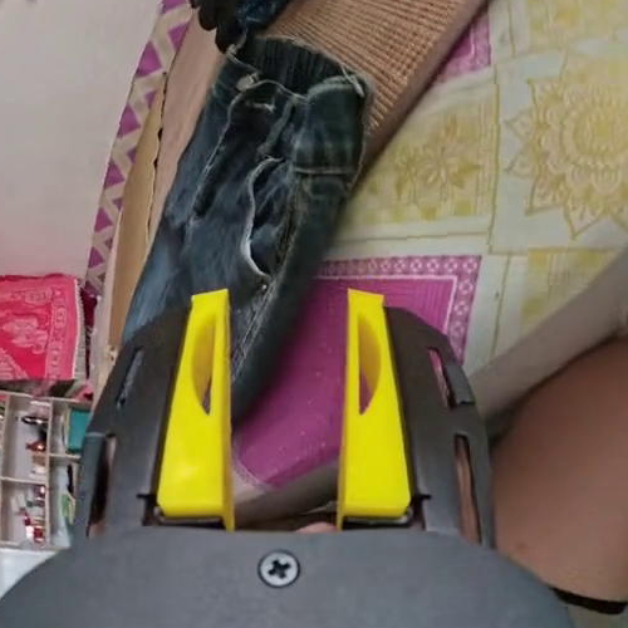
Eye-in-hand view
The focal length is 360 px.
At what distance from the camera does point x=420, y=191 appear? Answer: Around 0.25 meters
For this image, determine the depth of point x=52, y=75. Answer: Around 1.58 meters
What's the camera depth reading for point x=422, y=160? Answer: Around 0.24 meters
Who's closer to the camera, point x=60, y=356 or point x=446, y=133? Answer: Point x=446, y=133
